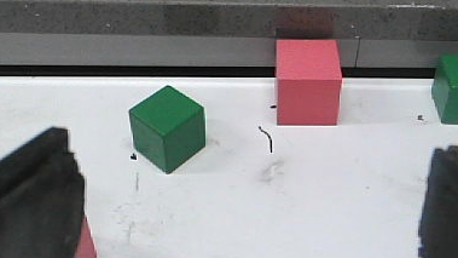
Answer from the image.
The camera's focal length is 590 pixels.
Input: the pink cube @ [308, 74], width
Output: 58 mm
